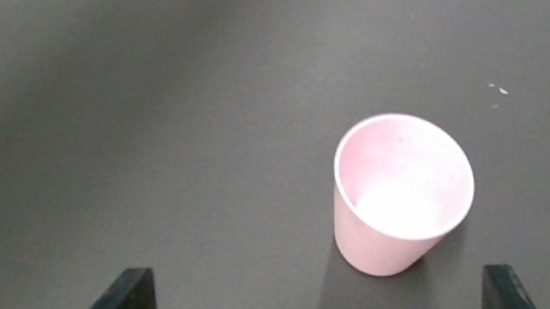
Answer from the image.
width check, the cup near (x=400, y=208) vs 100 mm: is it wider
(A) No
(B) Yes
A

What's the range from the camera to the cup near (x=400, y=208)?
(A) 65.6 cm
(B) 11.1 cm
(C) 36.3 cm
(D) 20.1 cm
C

